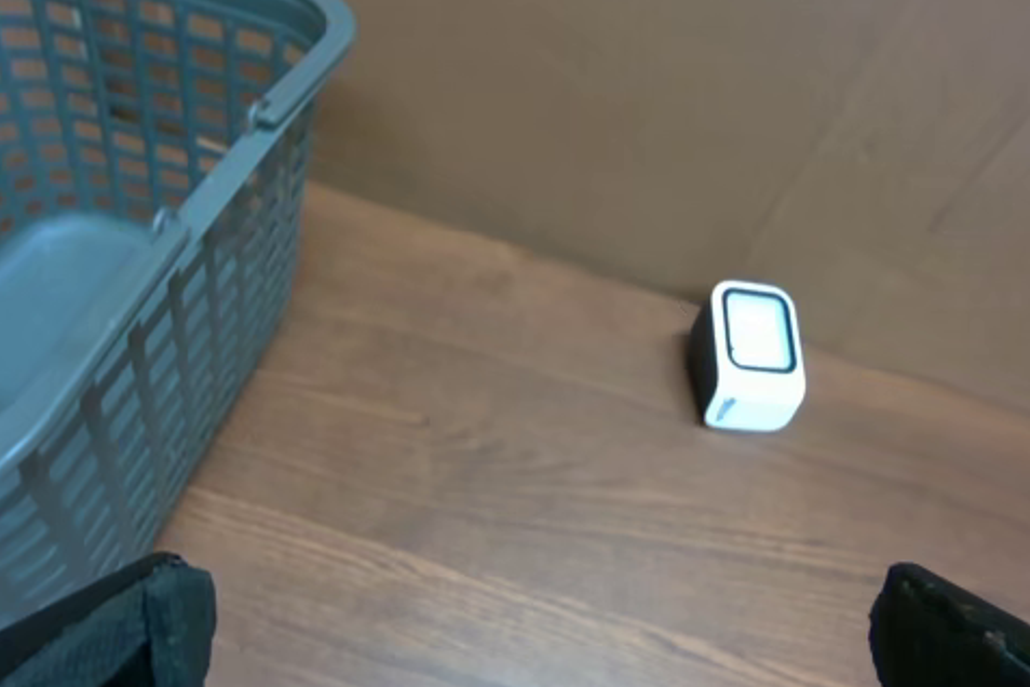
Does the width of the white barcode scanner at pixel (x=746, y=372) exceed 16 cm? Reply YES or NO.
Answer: NO
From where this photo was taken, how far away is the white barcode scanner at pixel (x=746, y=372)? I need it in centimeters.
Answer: approx. 63.6 cm
